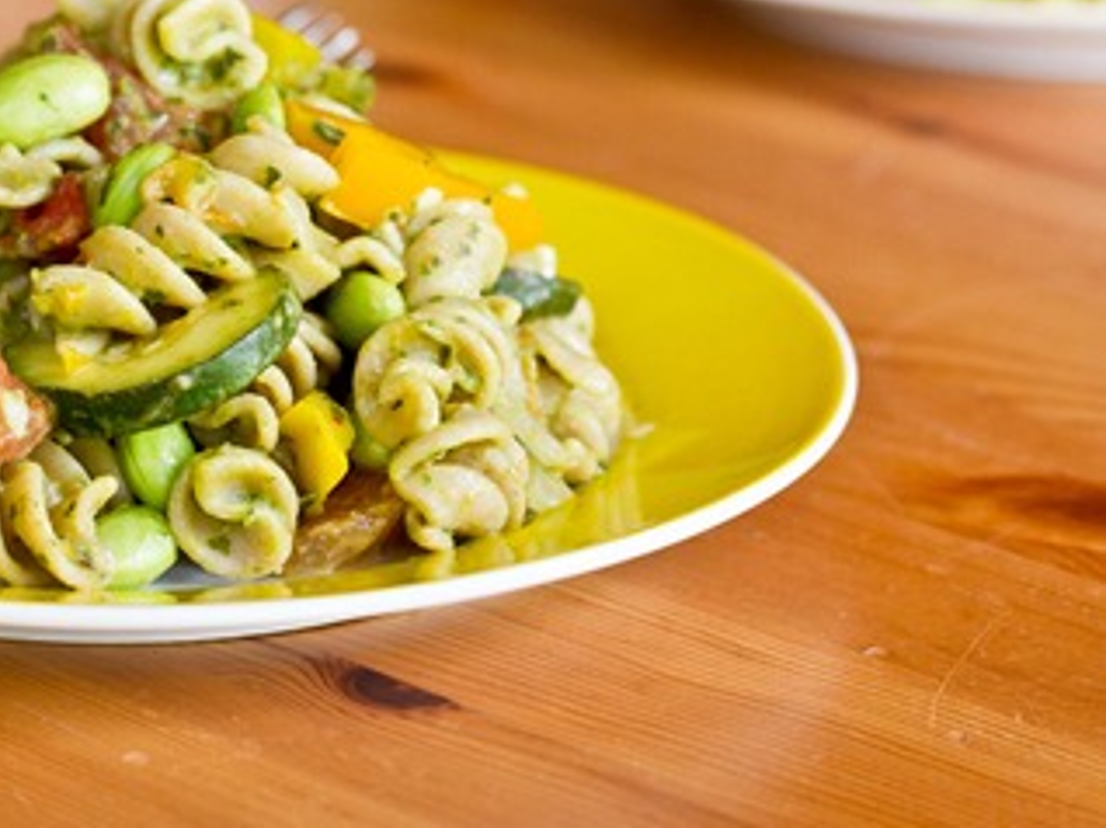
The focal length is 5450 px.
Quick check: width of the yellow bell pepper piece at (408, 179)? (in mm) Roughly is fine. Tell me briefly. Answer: Roughly 14 millimetres.
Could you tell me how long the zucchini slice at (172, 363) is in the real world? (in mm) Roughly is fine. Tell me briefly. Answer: My estimate is 37 millimetres.
